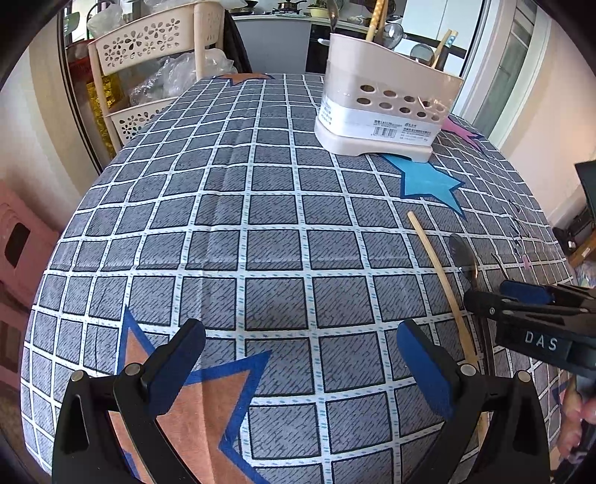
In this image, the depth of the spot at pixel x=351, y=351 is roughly 12.7 centimeters.
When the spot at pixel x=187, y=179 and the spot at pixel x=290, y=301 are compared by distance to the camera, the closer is the spot at pixel x=290, y=301.
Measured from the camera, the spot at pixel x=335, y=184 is 20.5 centimeters away.
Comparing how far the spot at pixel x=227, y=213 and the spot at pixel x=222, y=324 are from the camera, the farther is the spot at pixel x=227, y=213.
